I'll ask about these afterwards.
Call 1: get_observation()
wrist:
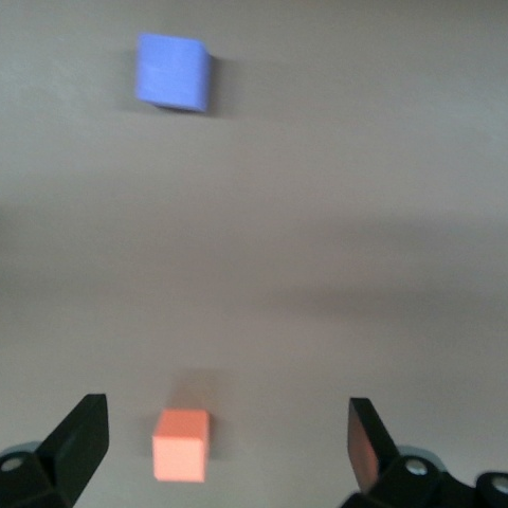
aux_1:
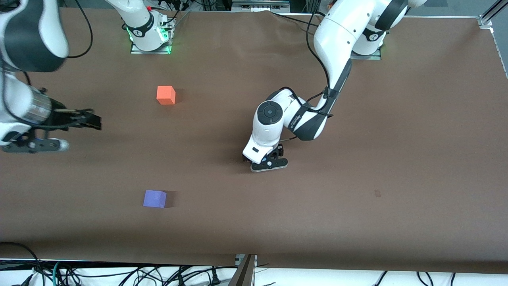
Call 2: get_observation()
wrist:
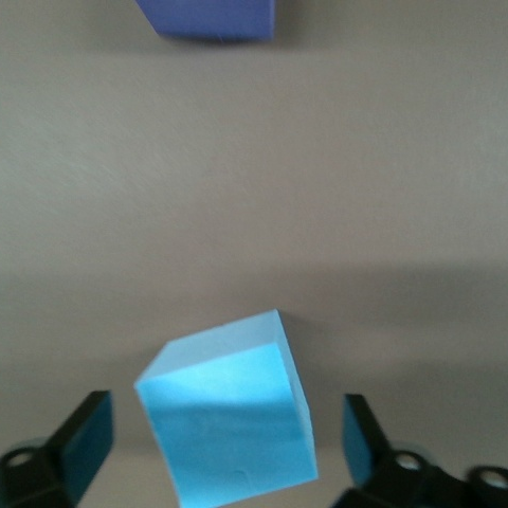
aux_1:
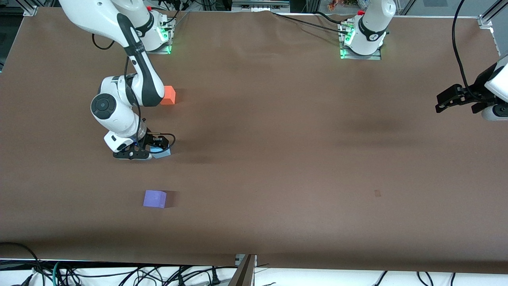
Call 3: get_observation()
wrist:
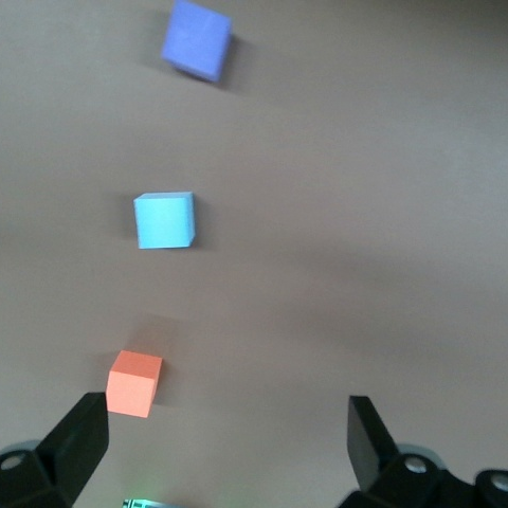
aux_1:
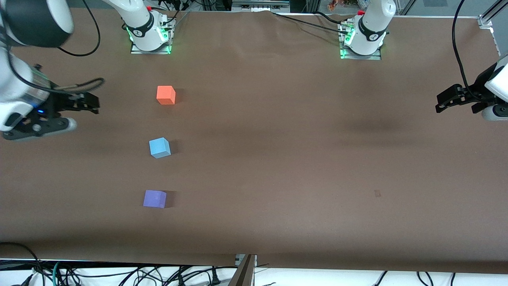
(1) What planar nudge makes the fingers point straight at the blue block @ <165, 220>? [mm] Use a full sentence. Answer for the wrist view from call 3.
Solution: To face the blue block @ <165, 220> head-on, the hand should translate 97 millimetres to the left and 63 millimetres up.
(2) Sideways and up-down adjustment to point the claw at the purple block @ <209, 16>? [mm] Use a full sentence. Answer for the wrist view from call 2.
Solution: For a straight-on approach to the purple block @ <209, 16>, shift the end effector 11 millimetres to the left and 161 millimetres up.
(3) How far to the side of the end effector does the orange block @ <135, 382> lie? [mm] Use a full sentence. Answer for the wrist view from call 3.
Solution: Relative to the jaws, the side-to-side position of the orange block @ <135, 382> is 153 millimetres to the left.
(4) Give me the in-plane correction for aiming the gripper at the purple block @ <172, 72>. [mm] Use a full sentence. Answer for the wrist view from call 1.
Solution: In the wrist camera view, aligning the jaws with the purple block @ <172, 72> takes a move of 71 millimetres to the left and 209 millimetres up.
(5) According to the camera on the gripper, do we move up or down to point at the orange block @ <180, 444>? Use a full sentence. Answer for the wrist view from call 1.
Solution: In the wrist camera image, pointing straight at the orange block @ <180, 444> requires the gripper to move down.
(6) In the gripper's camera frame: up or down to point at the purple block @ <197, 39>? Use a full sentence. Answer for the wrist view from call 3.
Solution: In my own camera frame, to point at the purple block @ <197, 39> I have to go up.
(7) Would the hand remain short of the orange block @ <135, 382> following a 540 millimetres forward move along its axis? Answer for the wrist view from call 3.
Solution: No.
